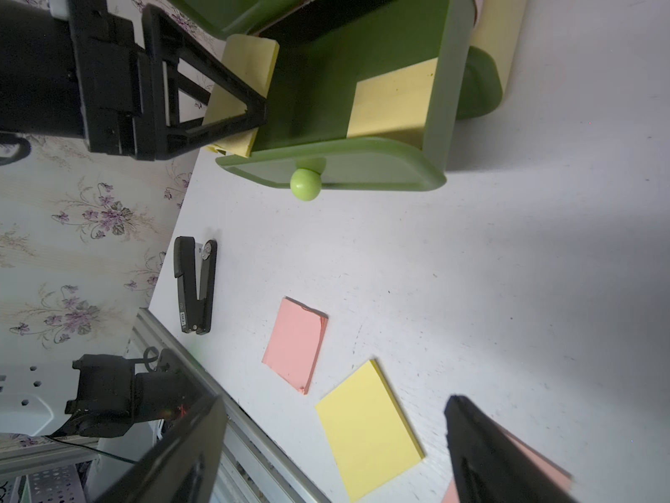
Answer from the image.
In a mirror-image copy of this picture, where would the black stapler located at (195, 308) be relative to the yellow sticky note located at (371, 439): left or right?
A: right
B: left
A
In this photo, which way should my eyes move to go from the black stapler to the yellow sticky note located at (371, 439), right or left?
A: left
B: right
B
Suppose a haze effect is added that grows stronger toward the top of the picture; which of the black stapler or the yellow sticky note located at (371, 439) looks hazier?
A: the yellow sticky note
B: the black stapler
B
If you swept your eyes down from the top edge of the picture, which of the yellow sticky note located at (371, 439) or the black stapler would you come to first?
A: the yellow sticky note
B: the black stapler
B
